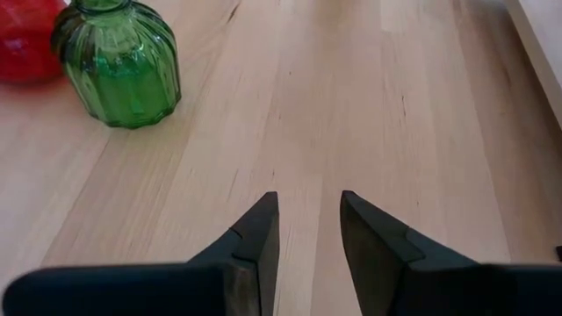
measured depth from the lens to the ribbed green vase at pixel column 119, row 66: 15 centimeters
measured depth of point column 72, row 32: 14 centimeters
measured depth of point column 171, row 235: 16 centimeters
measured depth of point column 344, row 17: 29 centimeters
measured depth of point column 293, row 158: 20 centimeters
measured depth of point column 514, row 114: 27 centimeters
